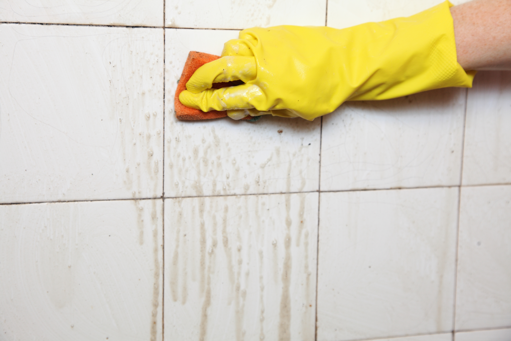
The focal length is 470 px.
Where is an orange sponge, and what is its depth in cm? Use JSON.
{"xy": [185, 76], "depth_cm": 44.6}
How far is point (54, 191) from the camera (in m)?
0.454
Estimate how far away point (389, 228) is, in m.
0.509
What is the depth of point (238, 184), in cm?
47.9
